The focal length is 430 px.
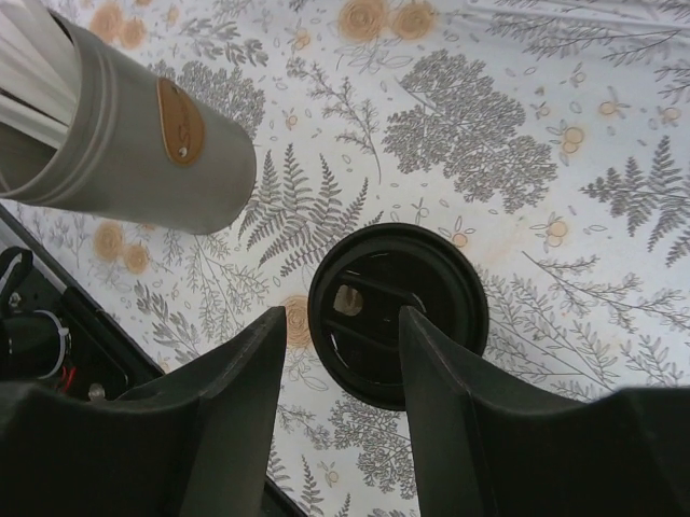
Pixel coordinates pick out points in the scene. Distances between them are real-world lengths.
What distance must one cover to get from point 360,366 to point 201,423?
0.465 ft

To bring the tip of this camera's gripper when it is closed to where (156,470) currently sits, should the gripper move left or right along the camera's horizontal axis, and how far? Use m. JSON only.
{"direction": "left", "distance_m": 0.024}

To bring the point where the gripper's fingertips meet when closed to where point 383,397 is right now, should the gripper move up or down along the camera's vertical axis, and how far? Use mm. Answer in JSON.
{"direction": "down", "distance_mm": 43}

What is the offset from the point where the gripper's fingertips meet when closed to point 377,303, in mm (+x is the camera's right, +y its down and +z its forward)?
(16, -1, 47)

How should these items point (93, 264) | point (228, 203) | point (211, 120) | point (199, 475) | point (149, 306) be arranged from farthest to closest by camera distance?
point (93, 264) → point (149, 306) → point (228, 203) → point (211, 120) → point (199, 475)

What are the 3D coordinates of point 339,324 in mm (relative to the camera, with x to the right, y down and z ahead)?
(-3, 29, 199)

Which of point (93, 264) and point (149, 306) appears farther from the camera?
point (93, 264)

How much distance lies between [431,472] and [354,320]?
4.30 inches

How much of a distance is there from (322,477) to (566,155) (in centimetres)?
28.0

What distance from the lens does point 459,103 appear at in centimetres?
29.2

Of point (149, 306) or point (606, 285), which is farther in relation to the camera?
point (149, 306)

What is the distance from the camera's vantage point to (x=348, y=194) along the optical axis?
318 mm

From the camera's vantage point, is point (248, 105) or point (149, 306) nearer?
point (248, 105)

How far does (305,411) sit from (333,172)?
183 millimetres

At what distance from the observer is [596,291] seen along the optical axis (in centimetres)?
25.6

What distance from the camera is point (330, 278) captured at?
0.640 ft

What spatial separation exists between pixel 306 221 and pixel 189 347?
0.497ft

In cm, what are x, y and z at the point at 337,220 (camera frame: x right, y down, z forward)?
(-0.6, -3.2, 32.0)

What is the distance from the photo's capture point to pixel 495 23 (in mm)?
287

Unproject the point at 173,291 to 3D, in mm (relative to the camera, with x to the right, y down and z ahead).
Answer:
(-152, 25, 372)

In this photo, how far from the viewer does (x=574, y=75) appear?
0.268 m

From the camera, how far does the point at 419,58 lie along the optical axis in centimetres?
30.4

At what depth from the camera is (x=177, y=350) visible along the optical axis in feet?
1.203

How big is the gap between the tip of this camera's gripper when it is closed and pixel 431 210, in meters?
0.168

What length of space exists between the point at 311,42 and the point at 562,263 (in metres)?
0.252

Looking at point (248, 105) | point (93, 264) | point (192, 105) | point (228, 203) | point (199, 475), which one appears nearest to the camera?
point (199, 475)

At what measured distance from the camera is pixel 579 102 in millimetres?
266
